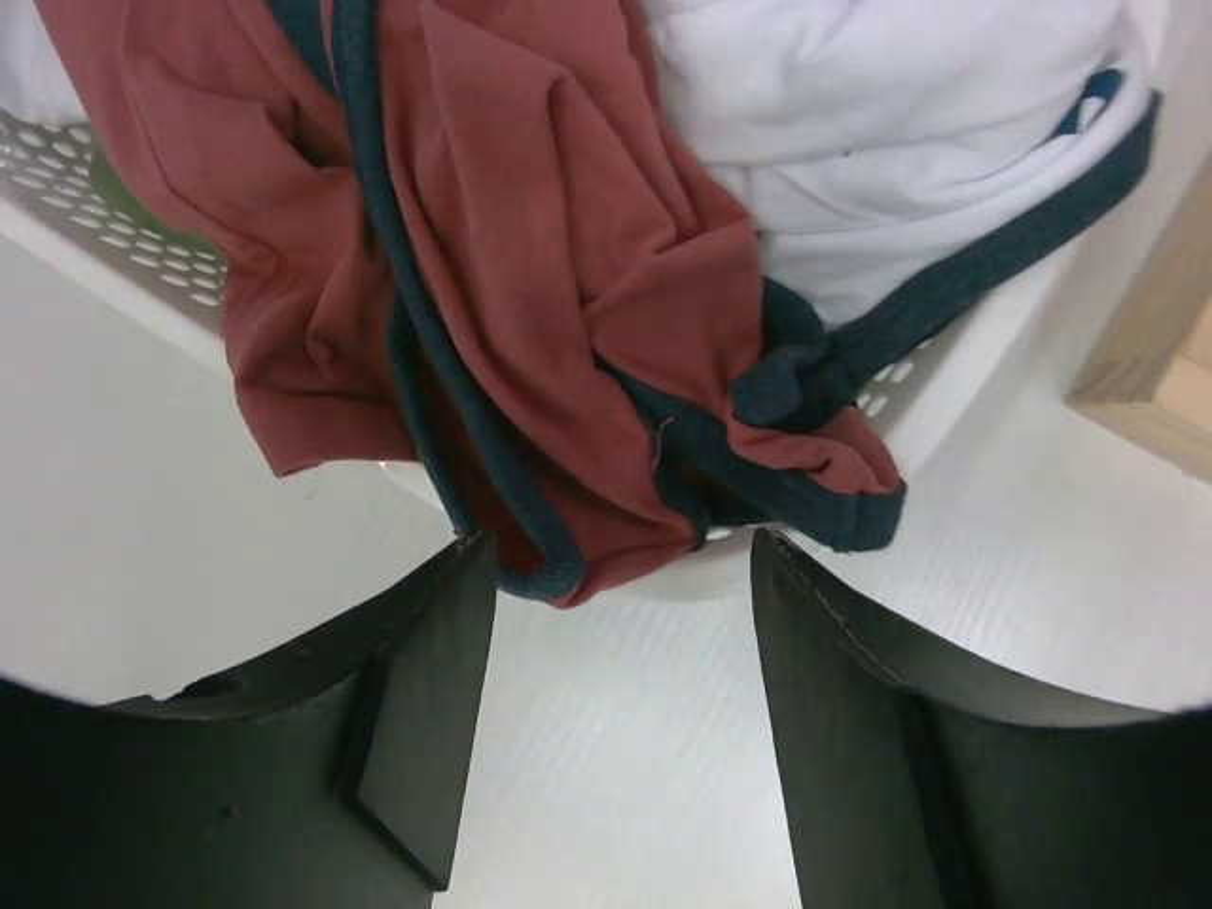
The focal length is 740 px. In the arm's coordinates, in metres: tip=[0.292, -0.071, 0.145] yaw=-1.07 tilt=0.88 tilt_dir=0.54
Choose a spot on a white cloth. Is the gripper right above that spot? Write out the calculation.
White cloth: pixel (881, 131)
Spot straight below the gripper: (631, 529)
Offset right in the picture ~ 0.053 m
Offset up in the picture ~ 0.085 m
Picture right, in the arm's axes = (cos(yaw), sin(yaw)) = (cos(-1.07), sin(-1.07)) = (0.480, -0.877)
Picture up, in the arm's axes = (-sin(yaw), cos(yaw)) = (0.877, 0.480)
Move = offset right * picture right + offset up * picture up = 0.053 * (0.480, -0.877) + 0.085 * (0.877, 0.480) = (0.100, -0.006) m
New position = tip + move = (0.292, -0.071) + (0.100, -0.006) = (0.392, -0.077) m
Length of the move = sqrt(0.100**2 + (-0.006)**2) = 0.100 m
Lined up (within 0.02 m)? 0.100 >= 0.02, so no
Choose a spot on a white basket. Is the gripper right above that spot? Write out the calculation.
White basket: pixel (165, 285)
Spot straight below the gripper: (631, 529)
Offset right in the picture ~ -0.139 m
Offset up in the picture ~ 0.071 m
Picture right, in the arm's axes = (cos(yaw), sin(yaw)) = (cos(-1.07), sin(-1.07)) = (0.480, -0.877)
Picture up, in the arm's axes = (-sin(yaw), cos(yaw)) = (0.877, 0.480)
Move = offset right * picture right + offset up * picture up = -0.139 * (0.480, -0.877) + 0.071 * (0.877, 0.480) = (-0.004, 0.156) m
New position = tip + move = (0.292, -0.071) + (-0.004, 0.156) = (0.288, 0.085) m
Length of the move = sqrt((-0.004)**2 + 0.156**2) = 0.156 m
Lined up (within 0.02 m)? 0.156 >= 0.02, so no
